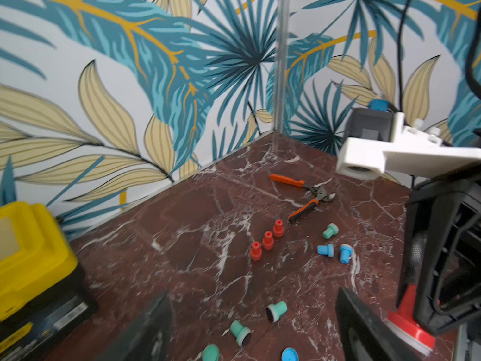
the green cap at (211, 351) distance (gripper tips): 0.34 meters
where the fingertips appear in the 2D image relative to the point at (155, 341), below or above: above
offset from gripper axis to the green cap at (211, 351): left by 0.07 meters; down by 0.31 meters
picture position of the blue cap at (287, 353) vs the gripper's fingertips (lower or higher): lower
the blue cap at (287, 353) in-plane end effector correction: right by 0.05 meters; down by 0.31 meters
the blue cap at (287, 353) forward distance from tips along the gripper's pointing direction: 0.13 meters
